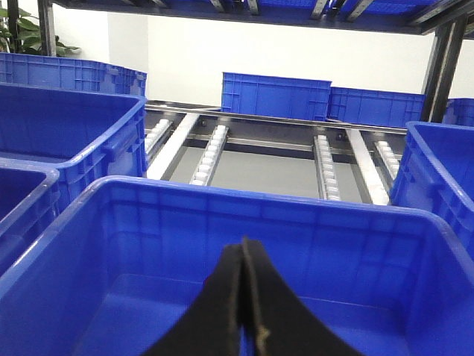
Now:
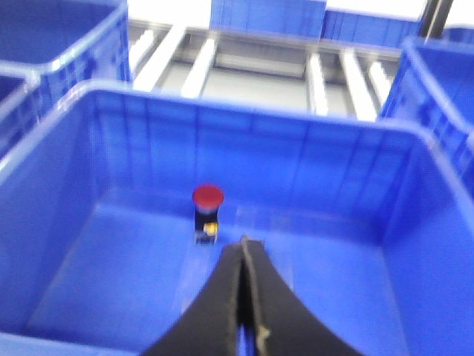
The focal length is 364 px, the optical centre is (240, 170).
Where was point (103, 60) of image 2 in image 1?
[120, 151]
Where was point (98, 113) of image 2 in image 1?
[113, 204]
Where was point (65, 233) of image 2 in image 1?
[73, 328]
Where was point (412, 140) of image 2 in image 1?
[425, 225]
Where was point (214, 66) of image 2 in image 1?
[225, 149]
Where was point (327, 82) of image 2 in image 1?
[336, 162]
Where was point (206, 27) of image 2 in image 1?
[218, 108]
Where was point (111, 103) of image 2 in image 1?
[126, 193]
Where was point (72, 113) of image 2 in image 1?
[87, 205]
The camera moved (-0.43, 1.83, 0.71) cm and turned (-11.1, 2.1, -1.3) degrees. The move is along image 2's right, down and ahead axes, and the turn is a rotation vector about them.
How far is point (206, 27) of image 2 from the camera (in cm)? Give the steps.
In image 1: (218, 108)
Lens distortion: small
With the camera's turn undone = (218, 108) rotated by (11.1, -2.1, 1.3) degrees = (205, 31)
Shift in y = 31 - 27 = 4 px, too small to triangulate
Depth by eye ≈ 104.2 cm
